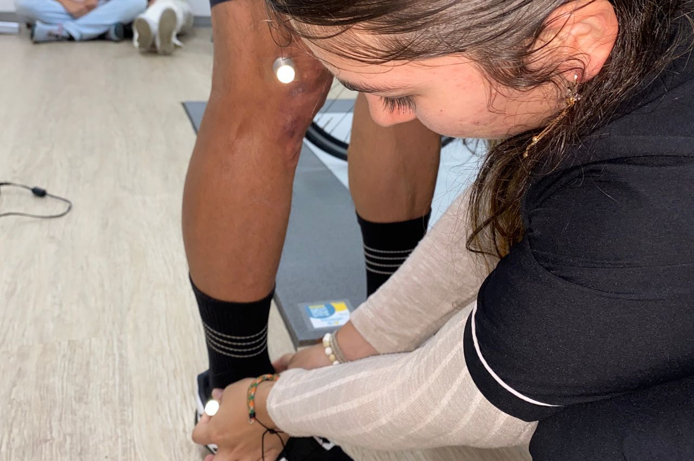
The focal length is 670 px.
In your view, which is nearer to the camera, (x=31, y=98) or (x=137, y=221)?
(x=137, y=221)

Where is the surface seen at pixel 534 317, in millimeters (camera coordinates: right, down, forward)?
(144, 66, 518)

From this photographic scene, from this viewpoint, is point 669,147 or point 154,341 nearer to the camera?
point 669,147

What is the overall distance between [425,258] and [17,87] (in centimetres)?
219

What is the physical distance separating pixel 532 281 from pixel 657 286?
88 millimetres

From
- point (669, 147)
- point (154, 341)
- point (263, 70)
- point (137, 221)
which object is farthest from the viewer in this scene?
point (137, 221)

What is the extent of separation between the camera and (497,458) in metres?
0.90

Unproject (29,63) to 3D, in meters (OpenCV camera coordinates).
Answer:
(-1.38, -0.73, 2.94)

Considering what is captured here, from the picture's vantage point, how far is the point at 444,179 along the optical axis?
73.2 inches

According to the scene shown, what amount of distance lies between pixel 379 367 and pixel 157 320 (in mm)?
525

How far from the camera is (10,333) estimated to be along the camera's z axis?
3.45 ft

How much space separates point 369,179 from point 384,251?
0.12 m

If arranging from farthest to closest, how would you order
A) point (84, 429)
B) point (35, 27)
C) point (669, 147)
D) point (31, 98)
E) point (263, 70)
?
1. point (35, 27)
2. point (31, 98)
3. point (84, 429)
4. point (263, 70)
5. point (669, 147)

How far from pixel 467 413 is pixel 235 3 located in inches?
18.1

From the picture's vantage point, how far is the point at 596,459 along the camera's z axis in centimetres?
56

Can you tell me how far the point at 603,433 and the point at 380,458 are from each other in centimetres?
40

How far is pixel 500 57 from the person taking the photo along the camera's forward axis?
0.47 metres

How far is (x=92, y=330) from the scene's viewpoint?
107 cm

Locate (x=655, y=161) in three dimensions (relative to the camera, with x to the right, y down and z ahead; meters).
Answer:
(0.22, -0.05, 0.49)

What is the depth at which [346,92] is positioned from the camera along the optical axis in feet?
9.21

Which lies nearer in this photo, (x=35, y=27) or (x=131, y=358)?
(x=131, y=358)

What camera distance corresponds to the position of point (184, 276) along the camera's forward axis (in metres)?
1.24

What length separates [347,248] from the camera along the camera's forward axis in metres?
1.37
